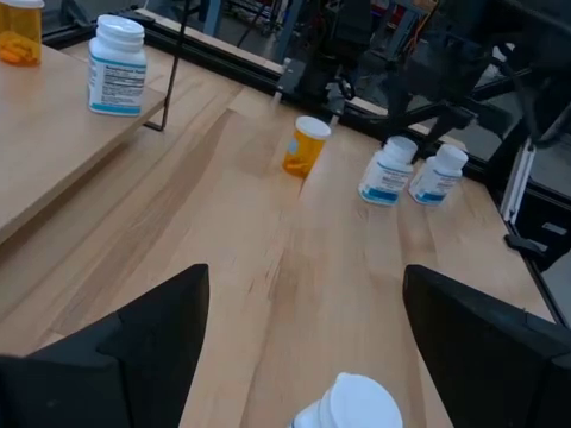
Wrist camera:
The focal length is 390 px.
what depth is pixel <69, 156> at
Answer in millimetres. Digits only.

312

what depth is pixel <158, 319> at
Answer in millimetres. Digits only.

71

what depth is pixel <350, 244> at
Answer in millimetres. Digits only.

435

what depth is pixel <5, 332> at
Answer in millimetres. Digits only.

236

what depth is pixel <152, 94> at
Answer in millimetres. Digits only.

444

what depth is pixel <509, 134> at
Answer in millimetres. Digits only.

669

